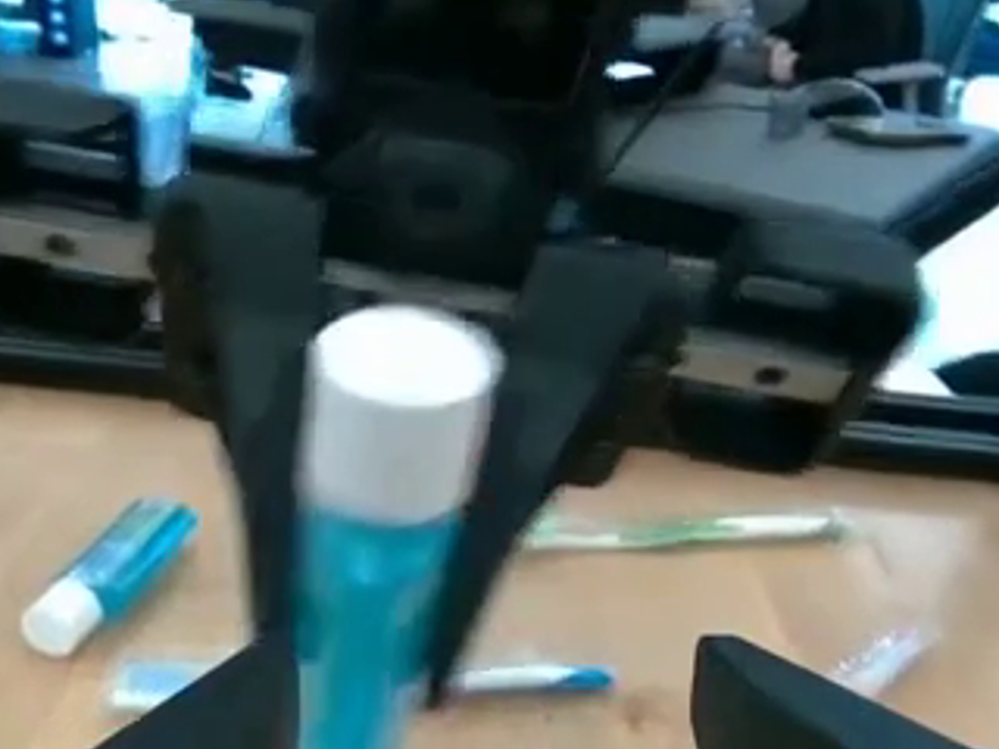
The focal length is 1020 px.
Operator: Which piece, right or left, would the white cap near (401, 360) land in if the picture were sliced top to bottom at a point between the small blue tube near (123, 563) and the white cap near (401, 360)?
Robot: right
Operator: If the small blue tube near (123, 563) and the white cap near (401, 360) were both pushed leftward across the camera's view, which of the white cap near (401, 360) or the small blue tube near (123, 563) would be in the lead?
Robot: the small blue tube
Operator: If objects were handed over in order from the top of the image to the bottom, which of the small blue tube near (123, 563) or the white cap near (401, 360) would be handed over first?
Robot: the white cap
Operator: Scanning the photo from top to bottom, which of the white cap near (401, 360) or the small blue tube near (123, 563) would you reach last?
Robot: the small blue tube
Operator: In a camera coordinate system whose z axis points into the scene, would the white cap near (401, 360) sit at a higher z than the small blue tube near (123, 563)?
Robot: no
